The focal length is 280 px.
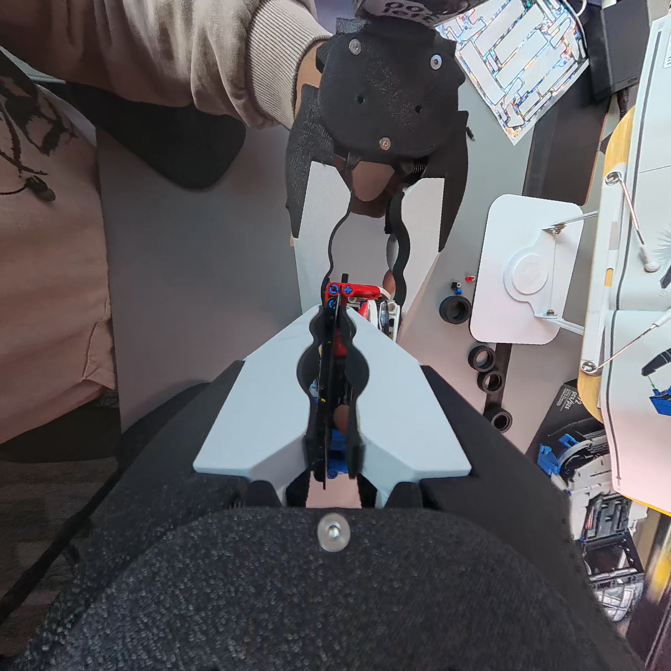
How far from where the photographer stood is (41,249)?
0.889 feet

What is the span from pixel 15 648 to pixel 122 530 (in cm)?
217.6

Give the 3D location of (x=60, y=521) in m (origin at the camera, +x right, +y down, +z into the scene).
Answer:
(-1.099, 0.746, 1.127)

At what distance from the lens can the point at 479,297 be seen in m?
0.449

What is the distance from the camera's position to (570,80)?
401mm

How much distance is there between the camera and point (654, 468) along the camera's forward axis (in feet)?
1.007

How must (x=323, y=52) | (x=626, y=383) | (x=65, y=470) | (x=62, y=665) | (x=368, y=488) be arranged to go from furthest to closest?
(x=65, y=470), (x=626, y=383), (x=368, y=488), (x=323, y=52), (x=62, y=665)

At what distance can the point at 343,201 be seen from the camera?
0.512 ft

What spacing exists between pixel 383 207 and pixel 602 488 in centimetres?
50.4

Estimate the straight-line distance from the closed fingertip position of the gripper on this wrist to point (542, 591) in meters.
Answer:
0.126

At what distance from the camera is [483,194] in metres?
0.420

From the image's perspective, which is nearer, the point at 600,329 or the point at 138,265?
the point at 600,329

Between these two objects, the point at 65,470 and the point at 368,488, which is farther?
the point at 65,470

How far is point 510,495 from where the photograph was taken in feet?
0.193

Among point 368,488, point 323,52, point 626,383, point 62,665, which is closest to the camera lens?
point 62,665

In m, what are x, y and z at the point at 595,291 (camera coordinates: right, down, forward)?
(0.273, -0.046, 0.295)

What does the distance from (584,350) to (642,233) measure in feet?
0.400

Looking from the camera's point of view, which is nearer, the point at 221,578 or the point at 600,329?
the point at 221,578

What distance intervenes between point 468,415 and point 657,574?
0.491 metres

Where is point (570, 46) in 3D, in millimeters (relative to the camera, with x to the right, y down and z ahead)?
(326, -401, 390)

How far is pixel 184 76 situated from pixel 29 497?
1.594 meters

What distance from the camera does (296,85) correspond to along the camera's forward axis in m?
0.188

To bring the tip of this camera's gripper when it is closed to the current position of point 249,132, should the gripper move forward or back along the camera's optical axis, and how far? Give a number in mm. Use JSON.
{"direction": "forward", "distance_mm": 206}

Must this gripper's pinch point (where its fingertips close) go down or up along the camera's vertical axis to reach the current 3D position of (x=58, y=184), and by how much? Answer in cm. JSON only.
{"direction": "up", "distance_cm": 14.1}

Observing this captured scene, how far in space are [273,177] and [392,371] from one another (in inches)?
14.62

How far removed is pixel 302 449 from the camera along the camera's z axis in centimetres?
6.9

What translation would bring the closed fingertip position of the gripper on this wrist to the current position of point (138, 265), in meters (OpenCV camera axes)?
(-0.259, -0.077, 0.216)
